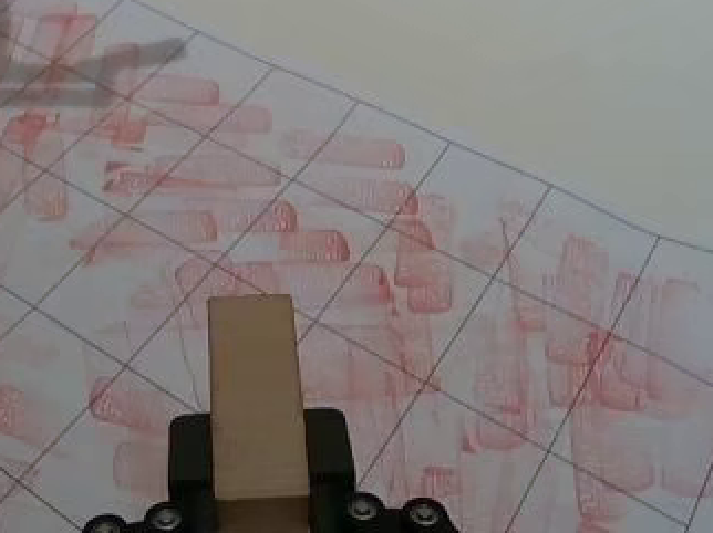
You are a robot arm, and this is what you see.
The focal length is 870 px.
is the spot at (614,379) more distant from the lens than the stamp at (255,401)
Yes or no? Yes.
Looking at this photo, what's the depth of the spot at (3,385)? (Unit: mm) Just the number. 198
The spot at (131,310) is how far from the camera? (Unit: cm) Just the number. 21.3
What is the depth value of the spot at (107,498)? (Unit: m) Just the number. 0.185
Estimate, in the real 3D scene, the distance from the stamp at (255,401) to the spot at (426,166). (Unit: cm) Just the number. 10.6
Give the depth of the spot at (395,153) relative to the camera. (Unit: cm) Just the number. 24.9
